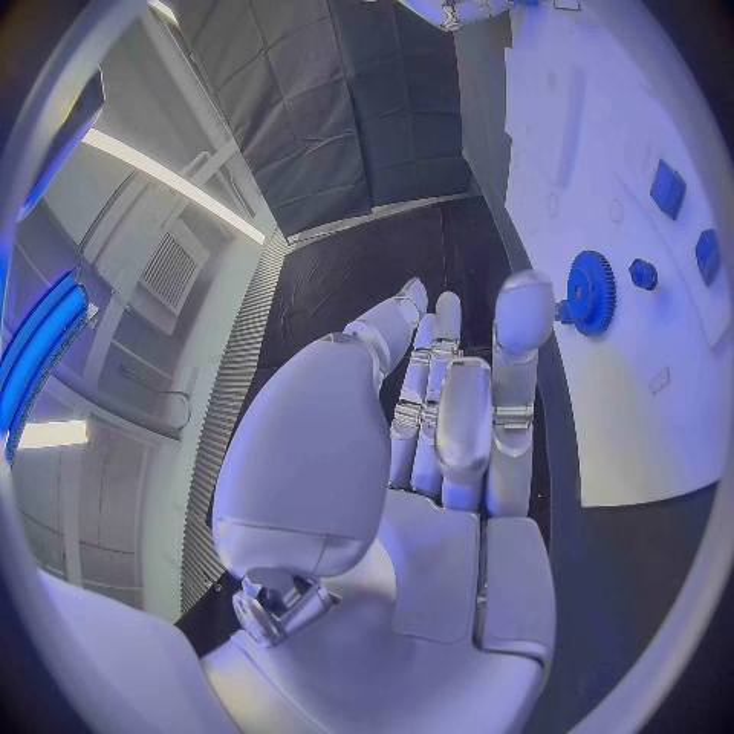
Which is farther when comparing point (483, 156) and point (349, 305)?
point (349, 305)

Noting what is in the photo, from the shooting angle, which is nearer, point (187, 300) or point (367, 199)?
point (367, 199)

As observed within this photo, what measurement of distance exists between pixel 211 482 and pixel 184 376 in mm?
838

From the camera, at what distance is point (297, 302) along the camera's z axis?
109.6 cm

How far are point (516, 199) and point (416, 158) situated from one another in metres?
0.898

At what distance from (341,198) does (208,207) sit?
0.969 m

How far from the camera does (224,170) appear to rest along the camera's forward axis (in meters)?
1.591

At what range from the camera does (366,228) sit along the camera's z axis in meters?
1.130

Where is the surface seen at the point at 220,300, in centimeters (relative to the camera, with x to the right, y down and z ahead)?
(-125.3, -45.7, 143.4)

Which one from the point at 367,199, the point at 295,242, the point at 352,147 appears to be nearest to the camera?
the point at 352,147

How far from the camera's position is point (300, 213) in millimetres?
1144

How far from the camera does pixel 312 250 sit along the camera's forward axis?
124.2 cm

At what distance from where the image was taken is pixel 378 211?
1157 millimetres

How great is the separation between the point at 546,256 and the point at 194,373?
183.3 centimetres

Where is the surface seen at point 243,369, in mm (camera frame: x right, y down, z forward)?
(-730, 2, 1062)

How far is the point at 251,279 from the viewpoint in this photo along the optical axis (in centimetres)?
141.8

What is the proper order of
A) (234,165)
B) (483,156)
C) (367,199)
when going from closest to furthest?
(483,156) → (367,199) → (234,165)

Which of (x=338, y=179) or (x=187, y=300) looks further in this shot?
(x=187, y=300)

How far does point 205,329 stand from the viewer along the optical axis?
1357 mm

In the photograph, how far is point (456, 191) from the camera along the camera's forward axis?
3.198 feet

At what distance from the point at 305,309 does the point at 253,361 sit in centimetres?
38.2

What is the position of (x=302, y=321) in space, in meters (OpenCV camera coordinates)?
(-0.355, -0.193, 1.022)

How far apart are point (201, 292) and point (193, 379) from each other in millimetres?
866
